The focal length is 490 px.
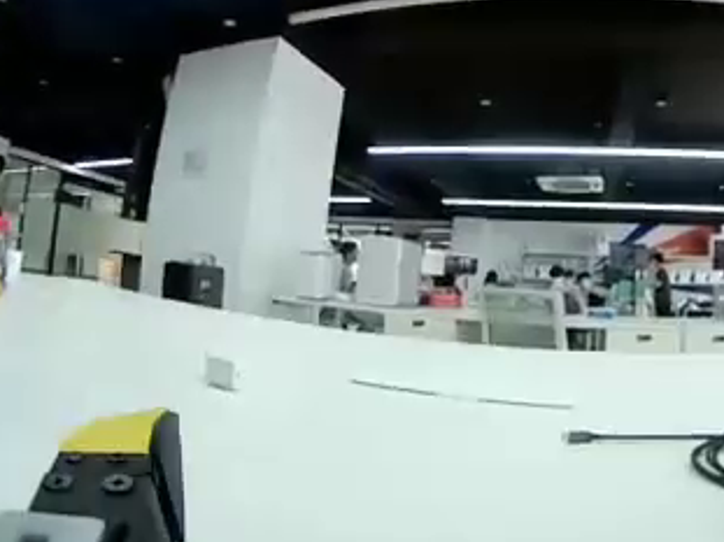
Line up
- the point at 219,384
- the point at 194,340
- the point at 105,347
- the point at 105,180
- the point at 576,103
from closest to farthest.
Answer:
the point at 219,384, the point at 105,347, the point at 194,340, the point at 576,103, the point at 105,180

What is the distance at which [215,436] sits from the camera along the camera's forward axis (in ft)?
1.255

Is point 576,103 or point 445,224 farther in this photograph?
point 445,224

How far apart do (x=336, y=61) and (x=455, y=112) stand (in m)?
1.326

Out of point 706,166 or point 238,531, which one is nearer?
point 238,531

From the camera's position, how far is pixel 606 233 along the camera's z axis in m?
4.906

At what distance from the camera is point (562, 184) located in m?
4.839

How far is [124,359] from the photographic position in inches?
24.30

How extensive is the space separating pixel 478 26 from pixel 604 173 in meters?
2.597

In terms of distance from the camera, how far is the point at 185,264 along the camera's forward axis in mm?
3068

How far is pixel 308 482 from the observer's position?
1.017 ft

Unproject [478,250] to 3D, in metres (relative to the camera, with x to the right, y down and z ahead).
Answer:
(1.300, -0.228, 5.385)

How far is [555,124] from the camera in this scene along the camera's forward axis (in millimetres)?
4370

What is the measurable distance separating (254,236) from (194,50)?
1.778 meters

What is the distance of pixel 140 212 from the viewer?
146.47 inches

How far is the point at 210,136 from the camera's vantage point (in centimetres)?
342.2

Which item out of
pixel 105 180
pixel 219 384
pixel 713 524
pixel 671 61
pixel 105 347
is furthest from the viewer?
pixel 105 180

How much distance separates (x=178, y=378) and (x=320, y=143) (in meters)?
3.512

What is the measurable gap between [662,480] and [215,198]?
3.364 meters

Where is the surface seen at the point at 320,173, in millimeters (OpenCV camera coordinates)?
(-350, -784, 3936)

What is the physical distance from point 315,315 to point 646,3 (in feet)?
10.000

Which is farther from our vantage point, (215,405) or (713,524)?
(215,405)

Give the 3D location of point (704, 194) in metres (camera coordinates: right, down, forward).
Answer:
(3.910, -0.808, 4.607)
